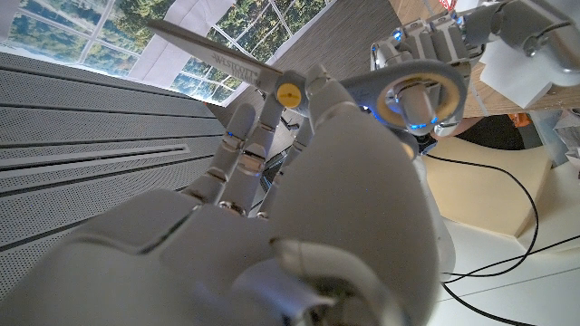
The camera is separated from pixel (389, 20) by 1.557 m.
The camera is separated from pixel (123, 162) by 1.250 m.
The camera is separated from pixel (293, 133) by 2.075 m.
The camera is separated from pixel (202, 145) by 1.884 m.
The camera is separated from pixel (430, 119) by 0.126 m.
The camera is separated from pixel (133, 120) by 1.437 m.
